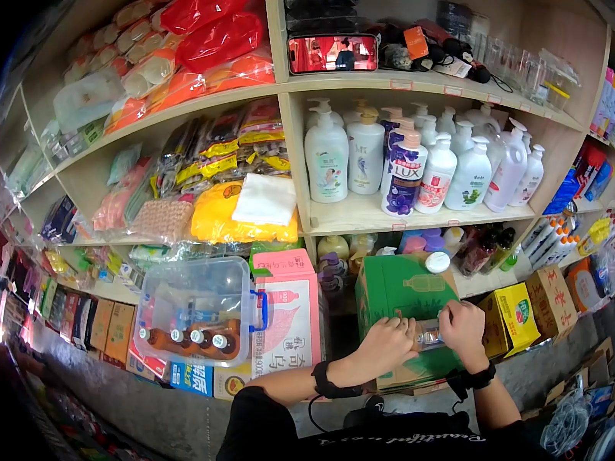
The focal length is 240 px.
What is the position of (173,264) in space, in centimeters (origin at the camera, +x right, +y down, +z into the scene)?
(-48.9, 12.7, 75.8)

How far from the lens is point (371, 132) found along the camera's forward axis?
522mm

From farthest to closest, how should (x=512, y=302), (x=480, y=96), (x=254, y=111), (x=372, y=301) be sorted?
1. (x=512, y=302)
2. (x=254, y=111)
3. (x=372, y=301)
4. (x=480, y=96)

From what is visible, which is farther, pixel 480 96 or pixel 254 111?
pixel 254 111

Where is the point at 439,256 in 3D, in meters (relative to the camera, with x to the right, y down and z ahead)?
(0.308, 0.064, 0.494)

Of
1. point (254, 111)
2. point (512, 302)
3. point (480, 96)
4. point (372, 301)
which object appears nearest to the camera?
point (480, 96)

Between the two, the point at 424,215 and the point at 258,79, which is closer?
the point at 258,79

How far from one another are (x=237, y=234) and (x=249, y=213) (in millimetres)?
61

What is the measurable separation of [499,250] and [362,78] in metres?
0.827

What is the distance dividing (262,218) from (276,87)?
0.327 meters

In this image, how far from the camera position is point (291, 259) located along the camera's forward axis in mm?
569

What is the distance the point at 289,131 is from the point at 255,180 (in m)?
0.266

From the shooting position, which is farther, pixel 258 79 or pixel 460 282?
pixel 460 282

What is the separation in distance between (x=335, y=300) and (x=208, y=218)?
19.14 inches

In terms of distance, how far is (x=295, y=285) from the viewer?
0.574 meters

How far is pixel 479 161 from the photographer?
462 mm

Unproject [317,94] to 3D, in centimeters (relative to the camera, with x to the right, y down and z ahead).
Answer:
(1.9, -36.5, 56.2)

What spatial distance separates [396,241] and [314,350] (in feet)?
1.904

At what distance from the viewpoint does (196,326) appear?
64.5 centimetres

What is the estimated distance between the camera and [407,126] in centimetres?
48.6

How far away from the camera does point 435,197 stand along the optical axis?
0.540m

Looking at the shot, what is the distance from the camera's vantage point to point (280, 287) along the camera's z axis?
1.899 feet

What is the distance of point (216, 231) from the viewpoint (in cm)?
57.7
